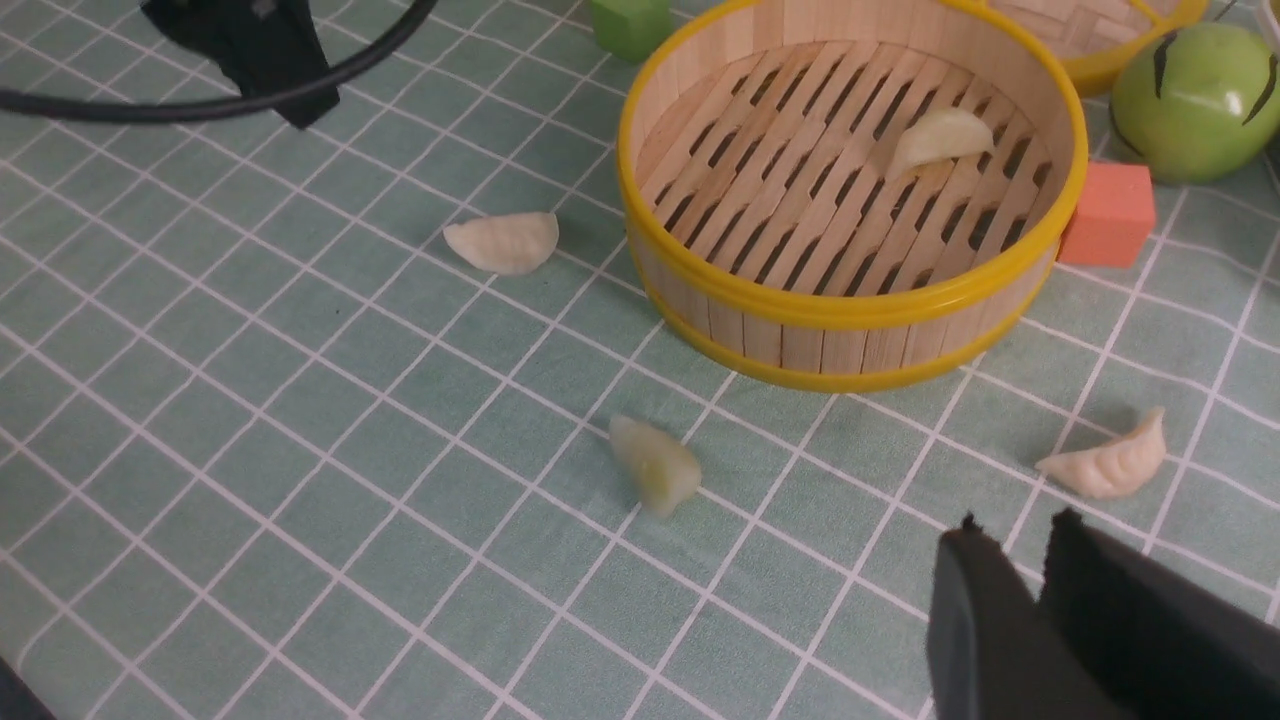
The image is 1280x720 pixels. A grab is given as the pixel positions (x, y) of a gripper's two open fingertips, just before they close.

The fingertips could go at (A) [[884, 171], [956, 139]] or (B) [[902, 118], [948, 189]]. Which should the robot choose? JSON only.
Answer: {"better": "B", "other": "finger_hits_object"}

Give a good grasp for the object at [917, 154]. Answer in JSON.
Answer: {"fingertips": [[914, 106], [943, 200]]}

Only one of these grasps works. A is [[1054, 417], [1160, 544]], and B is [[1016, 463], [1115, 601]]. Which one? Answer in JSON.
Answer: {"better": "A", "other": "misses"}

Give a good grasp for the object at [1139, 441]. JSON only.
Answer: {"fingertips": [[1092, 431], [1156, 509]]}

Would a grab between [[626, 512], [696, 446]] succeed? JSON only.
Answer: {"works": true}

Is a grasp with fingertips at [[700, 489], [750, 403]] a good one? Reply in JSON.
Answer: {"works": false, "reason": "finger_hits_object"}

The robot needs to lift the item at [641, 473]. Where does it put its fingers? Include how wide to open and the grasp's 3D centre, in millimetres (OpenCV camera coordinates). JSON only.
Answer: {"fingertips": [[609, 505], [690, 432]], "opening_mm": 51, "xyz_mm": [-4, 42, 414]}

